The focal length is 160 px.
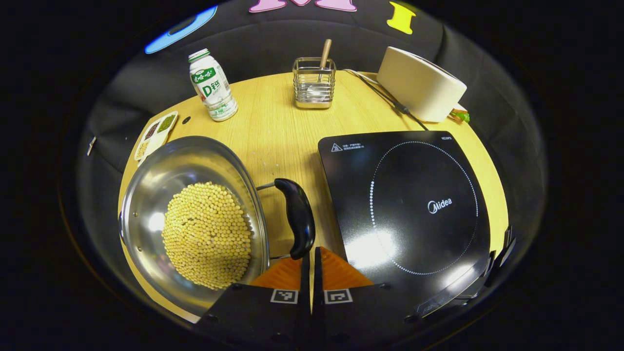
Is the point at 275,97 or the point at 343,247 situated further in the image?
the point at 275,97

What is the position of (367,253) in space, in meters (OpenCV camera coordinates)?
(0.051, 0.077, 0.120)

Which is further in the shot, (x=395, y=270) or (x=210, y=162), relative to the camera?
(x=210, y=162)

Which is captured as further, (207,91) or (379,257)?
(207,91)

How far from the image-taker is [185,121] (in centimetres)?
29.4

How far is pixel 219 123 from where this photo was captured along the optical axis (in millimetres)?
282

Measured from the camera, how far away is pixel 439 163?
0.518 ft

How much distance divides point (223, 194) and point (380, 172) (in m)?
0.21

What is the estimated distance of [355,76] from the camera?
0.38 metres

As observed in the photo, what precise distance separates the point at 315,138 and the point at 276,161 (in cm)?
7.8

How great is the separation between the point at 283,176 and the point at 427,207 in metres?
0.20

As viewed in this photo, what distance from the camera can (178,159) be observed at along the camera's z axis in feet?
0.58

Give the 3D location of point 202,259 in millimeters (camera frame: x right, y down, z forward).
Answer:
(-157, 133, 155)

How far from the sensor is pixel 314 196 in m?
0.21

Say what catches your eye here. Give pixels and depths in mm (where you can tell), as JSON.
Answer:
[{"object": "black induction cooktop", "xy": [414, 205], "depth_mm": 137}, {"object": "small divided dish", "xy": [155, 134]}, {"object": "white toaster", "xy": [419, 83], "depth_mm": 199}, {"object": "spoon", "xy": [325, 54]}, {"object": "steel pot", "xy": [146, 205]}, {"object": "white bottle", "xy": [212, 86], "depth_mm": 193}]

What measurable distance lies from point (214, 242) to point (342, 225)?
0.18m

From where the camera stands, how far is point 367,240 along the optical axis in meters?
0.12

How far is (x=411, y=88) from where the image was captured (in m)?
0.23
